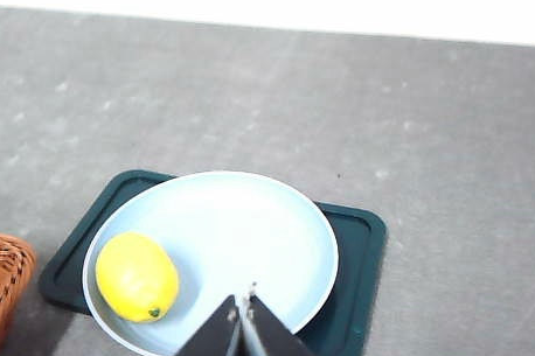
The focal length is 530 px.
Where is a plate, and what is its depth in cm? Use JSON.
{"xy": [234, 231], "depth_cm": 45.7}
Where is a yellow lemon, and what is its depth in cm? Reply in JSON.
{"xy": [134, 272], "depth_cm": 37.0}
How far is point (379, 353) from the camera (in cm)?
37.8
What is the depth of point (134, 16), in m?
0.808
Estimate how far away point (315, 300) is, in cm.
38.0
